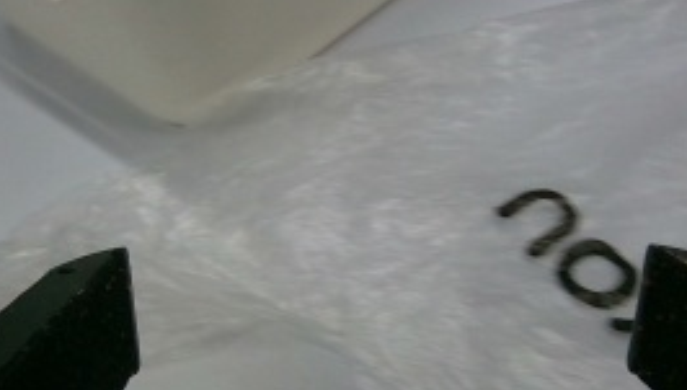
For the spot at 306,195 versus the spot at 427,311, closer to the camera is the spot at 427,311.
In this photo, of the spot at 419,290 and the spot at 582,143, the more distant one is the spot at 582,143.
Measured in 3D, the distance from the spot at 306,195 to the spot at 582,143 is 116 millimetres.
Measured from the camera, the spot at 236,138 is 244 millimetres away.
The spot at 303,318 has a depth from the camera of 187 millimetres.
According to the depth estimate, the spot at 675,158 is 225 millimetres from the camera.
